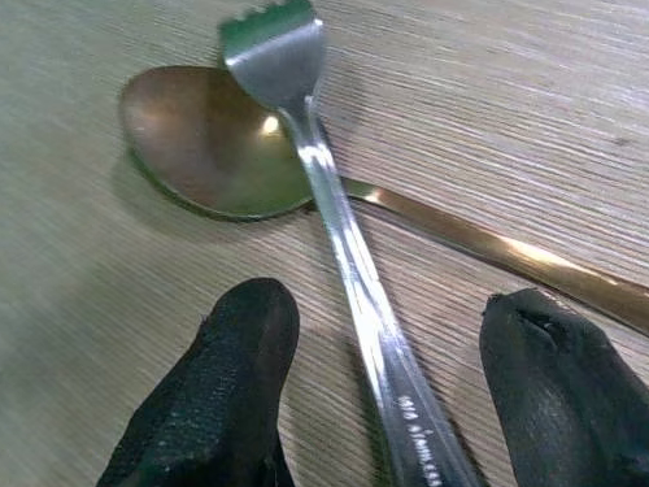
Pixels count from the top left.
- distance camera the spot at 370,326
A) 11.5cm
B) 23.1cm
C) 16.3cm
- A) 11.5cm
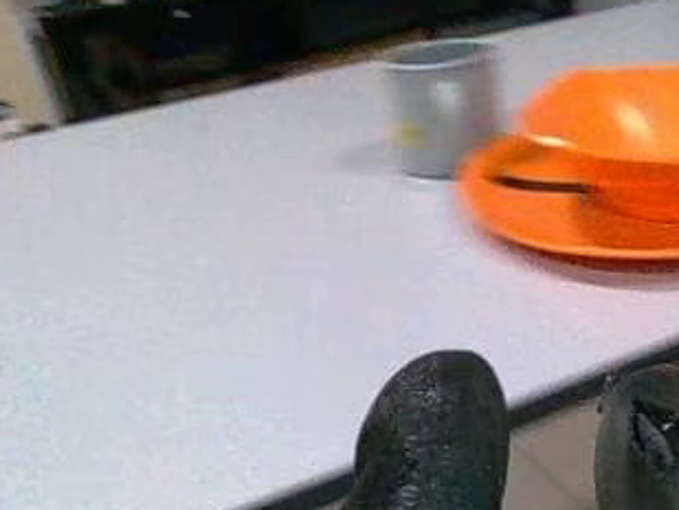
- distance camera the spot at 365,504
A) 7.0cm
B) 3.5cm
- A) 7.0cm
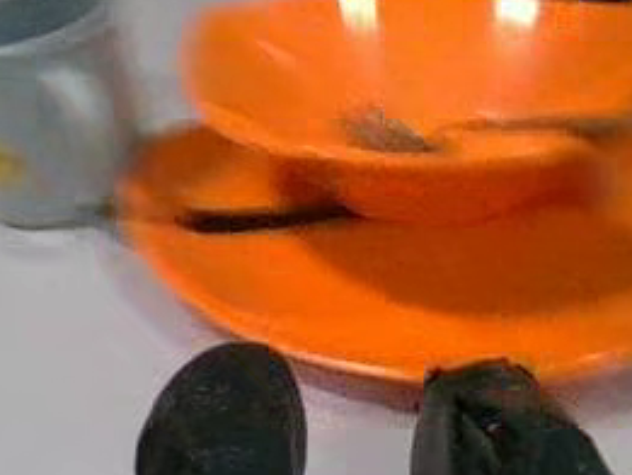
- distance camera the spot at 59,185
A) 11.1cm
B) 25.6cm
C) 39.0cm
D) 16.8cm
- C) 39.0cm
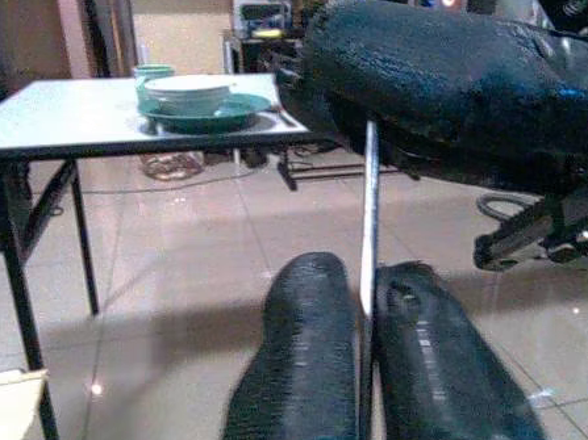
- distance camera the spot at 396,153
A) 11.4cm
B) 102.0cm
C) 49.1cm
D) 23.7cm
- A) 11.4cm
